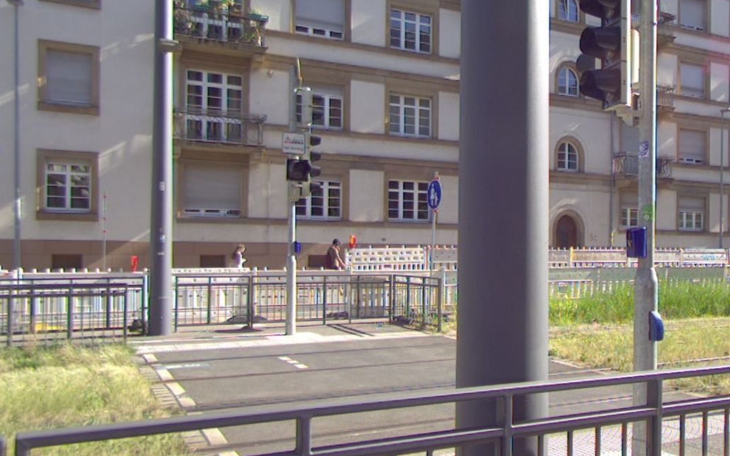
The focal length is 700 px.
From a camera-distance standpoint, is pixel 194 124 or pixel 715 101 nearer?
pixel 194 124

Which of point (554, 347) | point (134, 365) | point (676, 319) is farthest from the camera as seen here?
point (676, 319)

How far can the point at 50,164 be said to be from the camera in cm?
2745

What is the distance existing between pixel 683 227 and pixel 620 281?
61.3ft

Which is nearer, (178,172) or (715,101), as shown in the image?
(178,172)

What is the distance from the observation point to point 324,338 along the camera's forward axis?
37.2ft

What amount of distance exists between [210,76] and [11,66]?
222 inches

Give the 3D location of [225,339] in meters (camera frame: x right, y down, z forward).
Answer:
(-2.12, 1.67, 11.34)

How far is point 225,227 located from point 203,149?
2.58 metres

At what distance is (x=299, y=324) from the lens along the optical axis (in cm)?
1300

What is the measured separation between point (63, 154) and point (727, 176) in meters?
29.3

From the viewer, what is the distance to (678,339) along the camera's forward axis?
1002 centimetres

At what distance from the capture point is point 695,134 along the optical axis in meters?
33.0

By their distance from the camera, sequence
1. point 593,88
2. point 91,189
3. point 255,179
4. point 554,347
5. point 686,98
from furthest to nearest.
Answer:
point 686,98, point 255,179, point 91,189, point 554,347, point 593,88

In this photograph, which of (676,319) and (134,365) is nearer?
(134,365)

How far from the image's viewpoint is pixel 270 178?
2547cm

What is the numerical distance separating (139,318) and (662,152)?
24.8 meters

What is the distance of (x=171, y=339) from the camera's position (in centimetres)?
1138

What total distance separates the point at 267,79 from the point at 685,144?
20.4m

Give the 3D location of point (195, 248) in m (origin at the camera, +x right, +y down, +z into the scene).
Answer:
(-5.48, 0.65, 24.36)

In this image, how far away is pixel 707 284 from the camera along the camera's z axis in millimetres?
17013

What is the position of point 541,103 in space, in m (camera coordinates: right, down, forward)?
(0.64, -0.43, 2.49)

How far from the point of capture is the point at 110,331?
12341 millimetres
